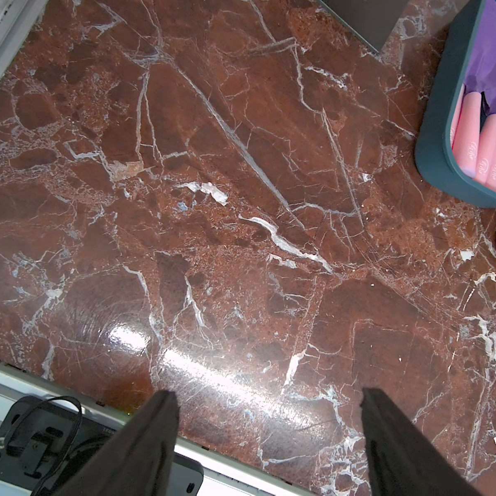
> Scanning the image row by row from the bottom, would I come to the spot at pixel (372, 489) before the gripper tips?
yes
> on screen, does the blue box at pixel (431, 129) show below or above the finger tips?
above
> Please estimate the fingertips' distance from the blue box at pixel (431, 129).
13.3 inches
